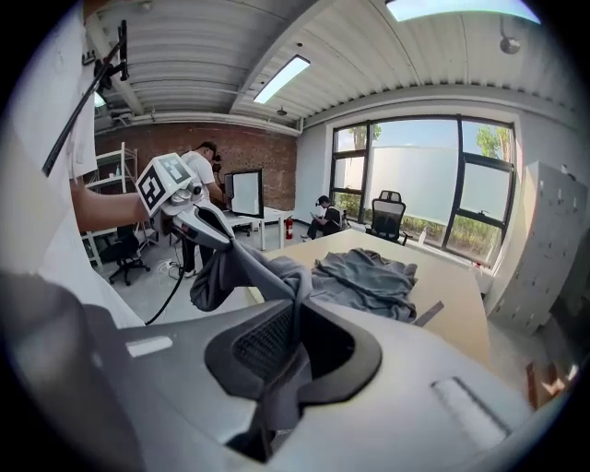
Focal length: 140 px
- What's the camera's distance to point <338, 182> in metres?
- ~3.15 m
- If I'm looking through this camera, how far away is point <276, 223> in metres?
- ~3.93 m
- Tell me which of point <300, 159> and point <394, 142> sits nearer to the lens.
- point <394, 142>
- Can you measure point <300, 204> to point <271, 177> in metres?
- ~1.10 m
